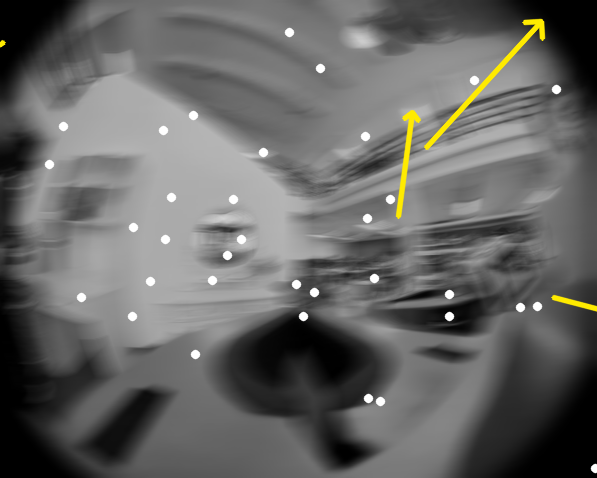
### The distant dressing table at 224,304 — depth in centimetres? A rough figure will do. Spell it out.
Ninety-six centimetres

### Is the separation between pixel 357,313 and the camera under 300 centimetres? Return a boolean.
True

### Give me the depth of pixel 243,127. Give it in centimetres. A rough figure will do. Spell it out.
Three hundred thirty centimetres

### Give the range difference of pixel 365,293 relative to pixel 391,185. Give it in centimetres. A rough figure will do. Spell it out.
Sixty centimetres

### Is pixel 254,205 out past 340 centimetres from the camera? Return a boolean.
False

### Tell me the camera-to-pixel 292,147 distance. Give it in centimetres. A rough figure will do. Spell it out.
Four hundred twenty-one centimetres

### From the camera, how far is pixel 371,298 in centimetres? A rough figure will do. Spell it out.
Two hundred ninety-three centimetres

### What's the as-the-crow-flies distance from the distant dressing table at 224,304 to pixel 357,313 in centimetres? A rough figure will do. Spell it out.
Two hundred twenty-three centimetres

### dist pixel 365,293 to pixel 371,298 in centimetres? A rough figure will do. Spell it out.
Nineteen centimetres

